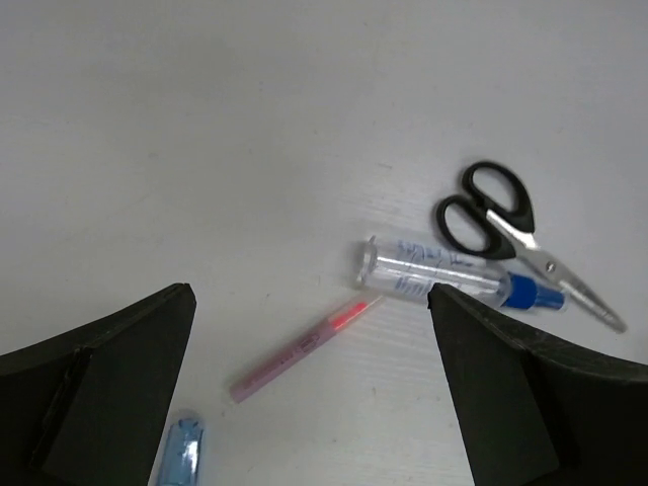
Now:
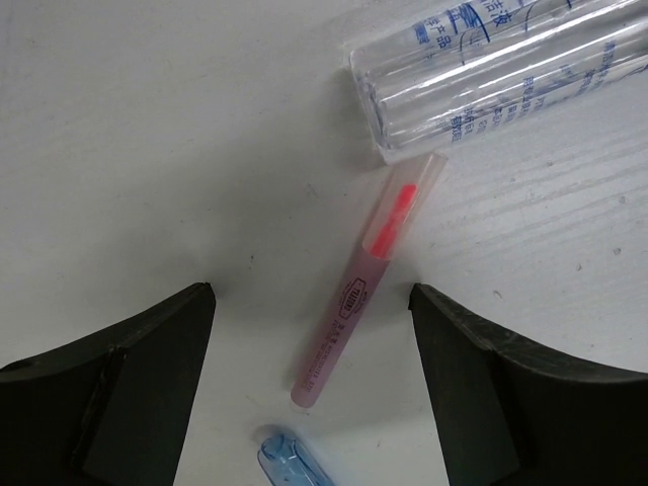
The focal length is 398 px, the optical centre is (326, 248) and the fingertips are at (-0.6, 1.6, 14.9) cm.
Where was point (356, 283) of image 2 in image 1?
[313, 335]
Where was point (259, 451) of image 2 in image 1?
[175, 424]
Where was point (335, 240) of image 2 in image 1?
[316, 309]
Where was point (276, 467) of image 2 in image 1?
[179, 439]
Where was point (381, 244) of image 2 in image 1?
[338, 322]
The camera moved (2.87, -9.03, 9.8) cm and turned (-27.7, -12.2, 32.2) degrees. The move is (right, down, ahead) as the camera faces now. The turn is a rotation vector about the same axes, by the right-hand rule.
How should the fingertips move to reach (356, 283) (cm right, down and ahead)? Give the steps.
Same point in image 1: (313, 335)
Lens distortion: small
With the camera's turn undone = (313, 335) rotated by (27.7, 12.2, -32.2) degrees = (391, 117)
Disparity in y = 117 - 283 = -166 px
Pixels from centre = 117 - 248 = -131 px
Depth = (focal length * move down - pixels from centre * move ahead) / disparity = (398 * (-9.03) - (-131) * 9.8) / (-166) = (-3593.94 - (-1283.8)) / (-166) = -2310.14 / (-166) = 13.9 cm
Right of the camera = (x - centre x) * depth / focal length = (356 - 326) * 13.9 / 398 = 1.0 cm
Down from the camera = (y - centre y) * depth / focal length = (283 - 248) * 13.9 / 398 = 1.2 cm
From the fingertips = (right, down, depth) - fingertips = (1.0, 1.2, 13.9) - (-0.6, 1.6, 14.9) = (1.6, -0.4, -1.0) cm
Would the fingertips close on that exact spot? maybe
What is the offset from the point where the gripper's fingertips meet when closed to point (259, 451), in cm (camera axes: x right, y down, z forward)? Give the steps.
Same point in image 1: (175, 424)
Lens distortion: small
With the camera's turn undone = (175, 424) rotated by (27.7, 12.2, -32.2) degrees = (324, 250)
Disparity in y = 250 - 451 = -201 px
Pixels from centre = 250 - 248 = 2 px
Depth = (focal length * move down - pixels from centre * move ahead) / disparity = (398 * (-9.03) - 2 * 9.8) / (-201) = (-3593.94 - 19.6) / (-201) = -3613.54 / (-201) = 18.0 cm
Right of the camera = (x - centre x) * depth / focal length = (259 - 326) * 18.0 / 398 = -3.0 cm
Down from the camera = (y - centre y) * depth / focal length = (451 - 248) * 18.0 / 398 = 9.2 cm
From the fingertips = (right, down, depth) - fingertips = (-3.0, 9.2, 18.0) - (-0.6, 1.6, 14.9) = (-2.4, 7.6, 3.1) cm
Would the fingertips close on that exact spot? no
